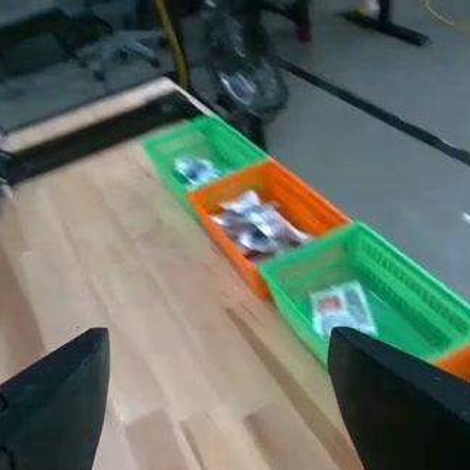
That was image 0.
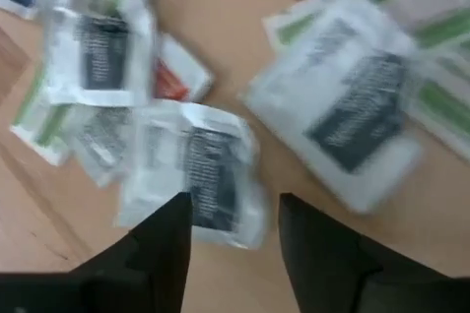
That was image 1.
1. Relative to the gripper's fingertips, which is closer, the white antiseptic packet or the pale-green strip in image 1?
the white antiseptic packet
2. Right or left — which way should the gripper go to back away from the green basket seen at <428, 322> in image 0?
left
